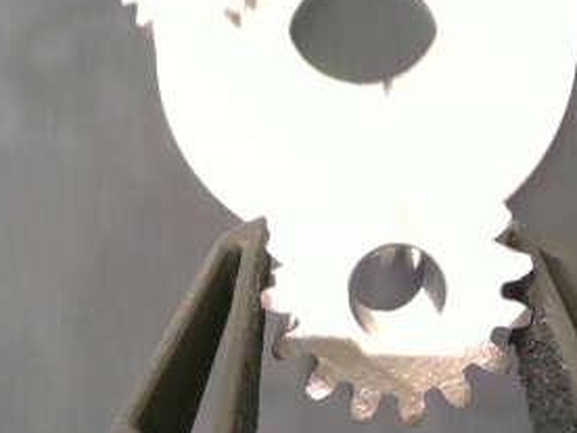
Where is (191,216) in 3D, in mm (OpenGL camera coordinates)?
(-32, 0, -230)

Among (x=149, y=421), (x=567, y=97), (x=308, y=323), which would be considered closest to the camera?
(x=149, y=421)

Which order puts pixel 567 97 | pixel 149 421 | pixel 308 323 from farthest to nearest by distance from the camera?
pixel 567 97, pixel 308 323, pixel 149 421

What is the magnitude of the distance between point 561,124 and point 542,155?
1.2cm

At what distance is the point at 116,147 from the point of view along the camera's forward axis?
23.4cm

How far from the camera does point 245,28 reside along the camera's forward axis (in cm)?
22.4

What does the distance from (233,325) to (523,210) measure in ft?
0.50

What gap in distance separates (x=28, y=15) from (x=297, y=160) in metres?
0.11

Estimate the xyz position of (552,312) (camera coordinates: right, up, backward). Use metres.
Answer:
(0.038, -0.014, -0.094)

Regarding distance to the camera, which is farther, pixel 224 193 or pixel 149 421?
pixel 224 193

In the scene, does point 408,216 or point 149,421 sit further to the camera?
point 408,216

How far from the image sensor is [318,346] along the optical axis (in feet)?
0.33

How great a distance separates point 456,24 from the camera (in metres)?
0.22

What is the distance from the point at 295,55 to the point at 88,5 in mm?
73

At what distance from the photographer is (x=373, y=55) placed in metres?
0.22

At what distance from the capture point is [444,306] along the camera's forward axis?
0.332 feet

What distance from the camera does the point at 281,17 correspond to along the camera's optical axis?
0.23 m

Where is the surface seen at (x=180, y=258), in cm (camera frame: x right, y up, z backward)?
(-3.6, -1.4, -22.9)

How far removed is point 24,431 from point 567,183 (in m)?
0.20

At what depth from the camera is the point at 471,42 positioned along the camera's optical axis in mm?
220

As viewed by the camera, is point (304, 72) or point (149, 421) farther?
point (304, 72)

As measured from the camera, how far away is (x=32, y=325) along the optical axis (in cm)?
23.4

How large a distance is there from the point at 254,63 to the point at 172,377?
0.505 feet
